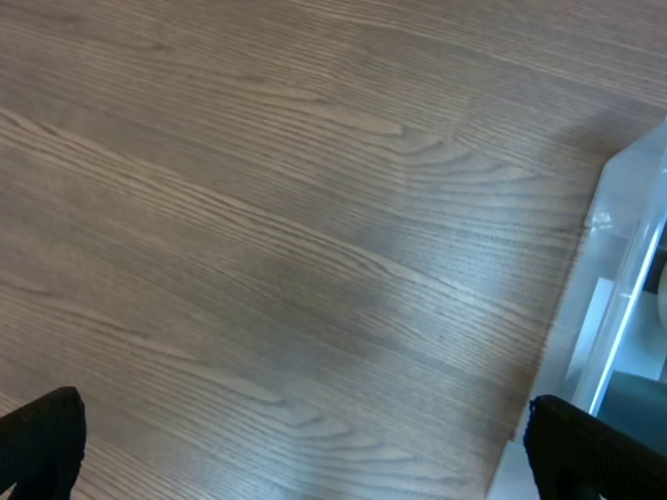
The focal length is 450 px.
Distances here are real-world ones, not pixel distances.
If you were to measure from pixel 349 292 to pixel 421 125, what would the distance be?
0.17 metres

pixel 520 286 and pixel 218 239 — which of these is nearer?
pixel 520 286

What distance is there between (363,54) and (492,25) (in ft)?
0.40

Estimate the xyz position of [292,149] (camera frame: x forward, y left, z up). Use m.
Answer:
(0.443, 0.041, 0.099)

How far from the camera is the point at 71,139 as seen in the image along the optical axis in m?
0.47

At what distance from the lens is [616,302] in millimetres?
290

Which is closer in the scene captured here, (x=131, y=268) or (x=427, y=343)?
(x=427, y=343)

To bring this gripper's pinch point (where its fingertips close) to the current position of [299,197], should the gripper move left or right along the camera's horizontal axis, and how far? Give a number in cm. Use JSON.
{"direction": "left", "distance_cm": 2.8}

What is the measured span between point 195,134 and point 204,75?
61 millimetres

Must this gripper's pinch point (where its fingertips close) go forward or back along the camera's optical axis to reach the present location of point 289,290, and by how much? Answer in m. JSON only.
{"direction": "forward", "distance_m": 0.342}

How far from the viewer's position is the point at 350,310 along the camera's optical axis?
0.43 meters

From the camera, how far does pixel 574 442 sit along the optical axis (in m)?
0.08

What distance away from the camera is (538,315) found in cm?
41.5

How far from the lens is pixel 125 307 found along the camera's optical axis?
453mm

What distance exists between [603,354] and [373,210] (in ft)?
0.73

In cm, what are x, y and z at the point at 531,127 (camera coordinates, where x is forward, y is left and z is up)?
(42.3, -18.1, 11.3)

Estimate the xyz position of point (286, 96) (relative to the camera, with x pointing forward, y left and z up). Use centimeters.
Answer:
(44.6, 4.7, 15.2)

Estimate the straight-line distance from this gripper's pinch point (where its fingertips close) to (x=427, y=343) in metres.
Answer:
0.34

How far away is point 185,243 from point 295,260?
4.49 inches

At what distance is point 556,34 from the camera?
424 mm

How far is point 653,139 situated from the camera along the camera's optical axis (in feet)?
1.06

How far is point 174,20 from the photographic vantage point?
46.1cm

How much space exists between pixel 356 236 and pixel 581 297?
0.682 feet

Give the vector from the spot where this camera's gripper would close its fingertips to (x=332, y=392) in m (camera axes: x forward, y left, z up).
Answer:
(0.335, -0.005, -0.102)
